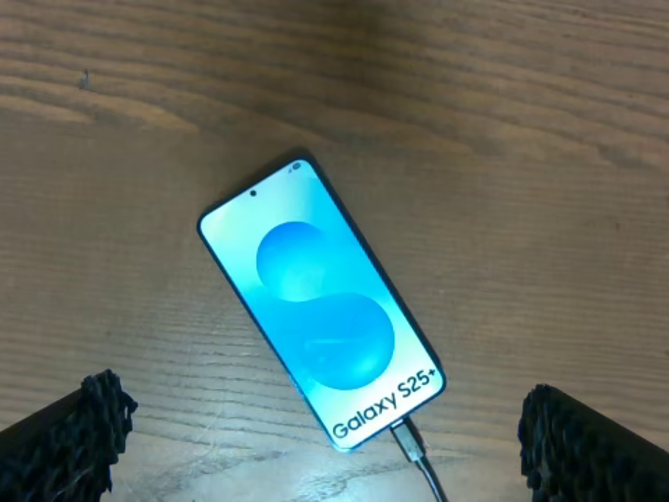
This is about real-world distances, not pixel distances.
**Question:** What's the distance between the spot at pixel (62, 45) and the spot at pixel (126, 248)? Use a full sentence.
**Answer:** The Euclidean distance from the spot at pixel (62, 45) to the spot at pixel (126, 248) measures 12.0 centimeters.

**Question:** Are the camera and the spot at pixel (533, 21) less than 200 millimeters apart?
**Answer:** no

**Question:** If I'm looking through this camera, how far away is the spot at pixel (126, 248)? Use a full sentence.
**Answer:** The distance between the lens and the spot at pixel (126, 248) is 25.1 centimeters.

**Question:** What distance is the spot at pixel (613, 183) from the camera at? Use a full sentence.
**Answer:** The spot at pixel (613, 183) sits 27.7 centimeters from the camera.

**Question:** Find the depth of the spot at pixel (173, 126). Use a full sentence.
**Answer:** Looking through the camera, the spot at pixel (173, 126) is about 25.4 centimeters away.

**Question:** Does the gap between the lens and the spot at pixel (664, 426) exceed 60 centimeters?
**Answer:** no

